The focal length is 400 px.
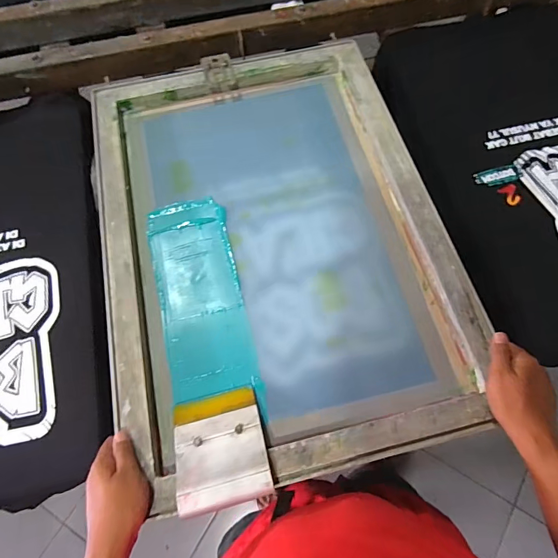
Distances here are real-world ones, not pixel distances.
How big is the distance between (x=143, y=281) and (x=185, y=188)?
0.169 metres

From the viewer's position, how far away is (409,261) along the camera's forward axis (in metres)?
0.573

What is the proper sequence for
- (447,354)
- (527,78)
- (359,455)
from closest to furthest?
(359,455) → (447,354) → (527,78)

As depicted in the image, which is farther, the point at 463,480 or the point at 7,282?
the point at 463,480

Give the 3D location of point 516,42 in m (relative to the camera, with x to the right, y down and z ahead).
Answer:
(0.464, -0.462, 0.780)

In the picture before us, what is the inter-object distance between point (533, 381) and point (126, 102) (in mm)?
725

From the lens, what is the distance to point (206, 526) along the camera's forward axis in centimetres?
123.5

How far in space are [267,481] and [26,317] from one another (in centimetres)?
41.6

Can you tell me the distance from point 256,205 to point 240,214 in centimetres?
3.1

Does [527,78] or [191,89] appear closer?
[191,89]

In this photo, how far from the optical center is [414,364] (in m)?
0.506

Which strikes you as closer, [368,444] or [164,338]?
[368,444]

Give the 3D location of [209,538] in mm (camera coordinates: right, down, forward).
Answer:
(-212, 793, 1219)

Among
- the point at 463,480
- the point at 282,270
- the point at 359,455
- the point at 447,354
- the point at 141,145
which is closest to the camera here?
the point at 359,455

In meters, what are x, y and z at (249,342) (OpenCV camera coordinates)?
(-0.039, 0.085, 0.536)

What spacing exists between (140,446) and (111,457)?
3.2 cm

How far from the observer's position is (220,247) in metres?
0.591

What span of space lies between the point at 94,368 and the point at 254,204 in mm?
332

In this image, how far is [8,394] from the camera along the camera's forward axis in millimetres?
534

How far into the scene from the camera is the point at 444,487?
1.190 m

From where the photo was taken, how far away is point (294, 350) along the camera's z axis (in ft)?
1.760

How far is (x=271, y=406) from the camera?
49.8 centimetres

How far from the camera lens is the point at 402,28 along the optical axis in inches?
30.48
